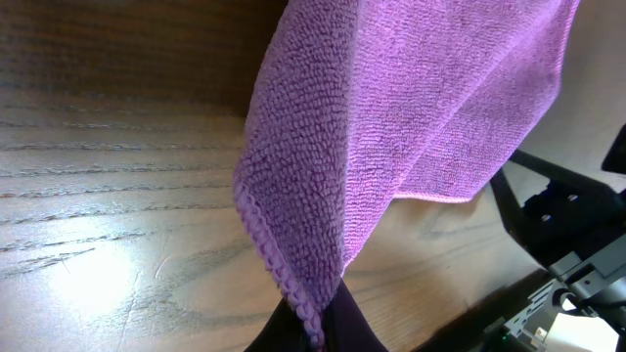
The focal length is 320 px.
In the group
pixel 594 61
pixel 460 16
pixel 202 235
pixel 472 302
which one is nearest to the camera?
pixel 202 235

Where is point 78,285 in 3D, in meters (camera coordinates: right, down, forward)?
(-0.090, 0.041, 0.119)

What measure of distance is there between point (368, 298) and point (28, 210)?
209mm

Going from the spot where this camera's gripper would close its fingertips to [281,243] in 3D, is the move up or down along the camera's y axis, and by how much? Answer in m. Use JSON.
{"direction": "up", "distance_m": 0.017}

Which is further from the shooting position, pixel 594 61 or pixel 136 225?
pixel 594 61

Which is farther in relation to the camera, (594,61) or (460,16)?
(594,61)

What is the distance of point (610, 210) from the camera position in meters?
0.202

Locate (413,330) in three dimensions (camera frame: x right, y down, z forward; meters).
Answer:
(0.098, 0.154, 0.314)

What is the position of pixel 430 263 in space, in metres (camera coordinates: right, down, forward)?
(0.102, 0.076, 0.278)

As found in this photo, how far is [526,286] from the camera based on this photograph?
1.513ft

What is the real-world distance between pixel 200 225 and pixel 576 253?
8.85 inches

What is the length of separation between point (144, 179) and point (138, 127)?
0.78 inches

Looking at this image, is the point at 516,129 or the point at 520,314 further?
the point at 520,314

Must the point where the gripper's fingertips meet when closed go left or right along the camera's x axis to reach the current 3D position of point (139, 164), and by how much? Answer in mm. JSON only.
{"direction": "left", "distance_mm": 63}

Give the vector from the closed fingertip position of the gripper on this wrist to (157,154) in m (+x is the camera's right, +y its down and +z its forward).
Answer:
(-0.057, -0.042, 0.022)

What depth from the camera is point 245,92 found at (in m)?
0.127

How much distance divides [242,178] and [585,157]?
0.508 metres

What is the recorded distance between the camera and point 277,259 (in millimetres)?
76

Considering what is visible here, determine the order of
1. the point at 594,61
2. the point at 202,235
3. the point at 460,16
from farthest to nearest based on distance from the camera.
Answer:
the point at 594,61 → the point at 460,16 → the point at 202,235

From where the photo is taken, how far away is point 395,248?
236 millimetres

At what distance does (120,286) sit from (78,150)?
0.196 ft

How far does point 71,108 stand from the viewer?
0.098 meters

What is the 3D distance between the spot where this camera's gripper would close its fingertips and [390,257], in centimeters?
15.5

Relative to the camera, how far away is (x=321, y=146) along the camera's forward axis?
82mm

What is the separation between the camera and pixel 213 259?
14.9cm

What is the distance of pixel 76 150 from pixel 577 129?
0.459 m

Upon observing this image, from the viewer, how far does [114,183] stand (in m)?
0.113
